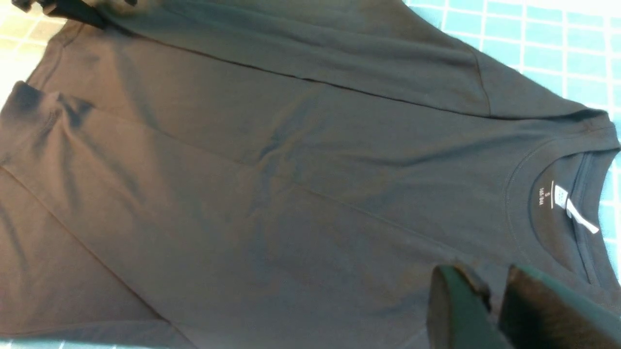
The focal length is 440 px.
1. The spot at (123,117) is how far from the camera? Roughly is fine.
49 cm from the camera.
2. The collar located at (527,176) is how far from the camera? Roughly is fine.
43 cm from the camera.
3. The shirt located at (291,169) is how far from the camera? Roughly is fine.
45 cm from the camera.
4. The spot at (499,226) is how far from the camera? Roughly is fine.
41 cm from the camera.
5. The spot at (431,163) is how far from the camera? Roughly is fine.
44 cm from the camera.
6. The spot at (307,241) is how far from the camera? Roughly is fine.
42 cm from the camera.
